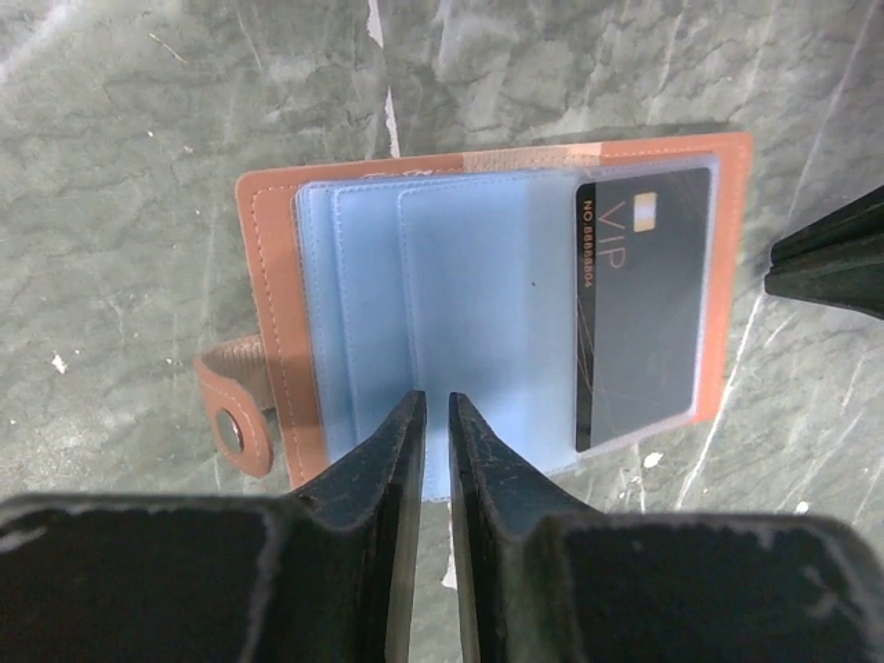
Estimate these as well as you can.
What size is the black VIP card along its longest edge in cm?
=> 8.6 cm
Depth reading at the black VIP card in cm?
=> 16.3 cm
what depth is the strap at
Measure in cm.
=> 14.0 cm
